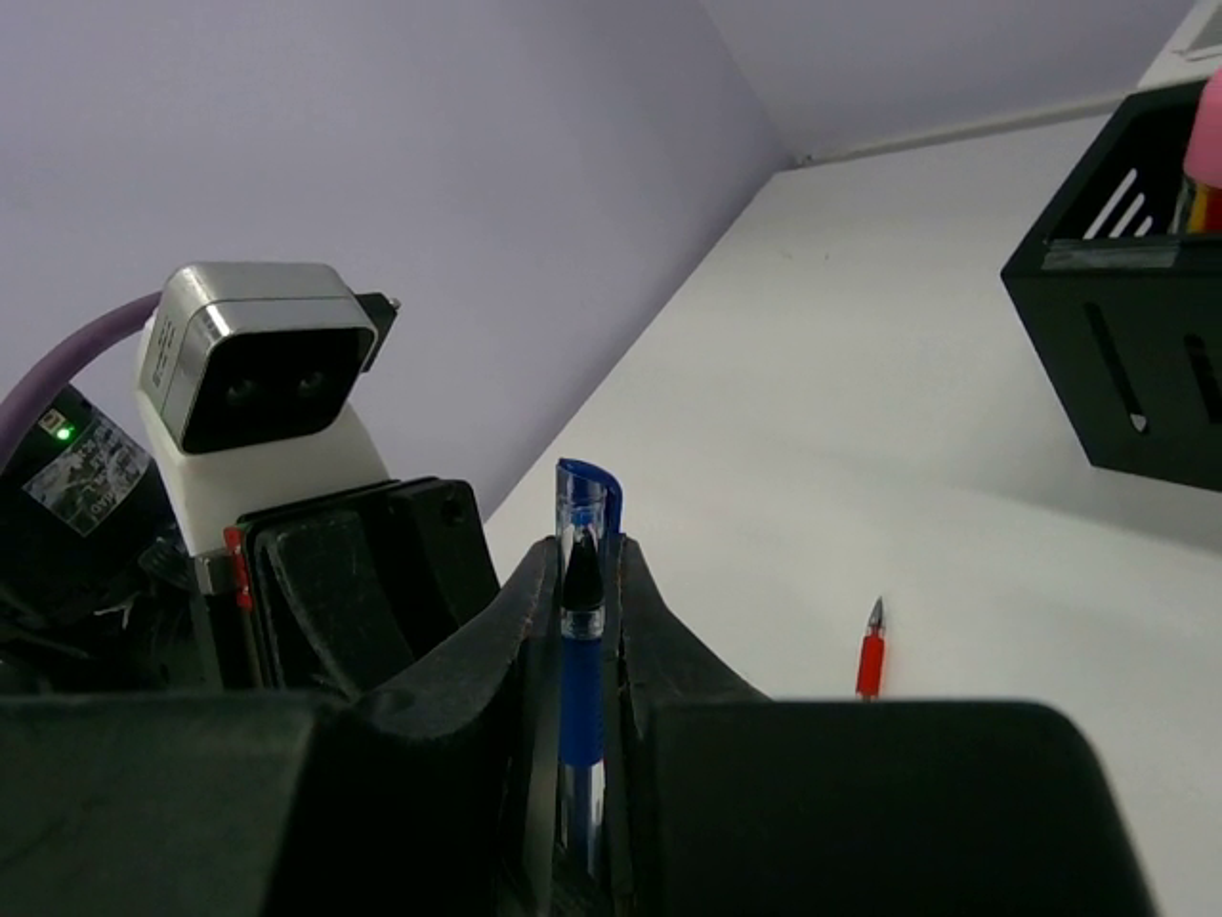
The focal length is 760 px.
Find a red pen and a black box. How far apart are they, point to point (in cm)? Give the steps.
Red pen: pixel (875, 629), depth ≈ 37.9 cm
Black box: pixel (1117, 297), depth ≈ 26.7 cm
Offset in the image plane ≈ 15.1 cm
Depth offset = 37.9 − 26.7 = 11.2 cm
Straight-line distance = √(offset in the image plane² + depth offset²) = √(15.1² + 11.2²) = 18.8 cm
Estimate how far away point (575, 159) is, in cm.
73.2
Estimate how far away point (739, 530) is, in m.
0.494
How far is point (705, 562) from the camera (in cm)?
49.6
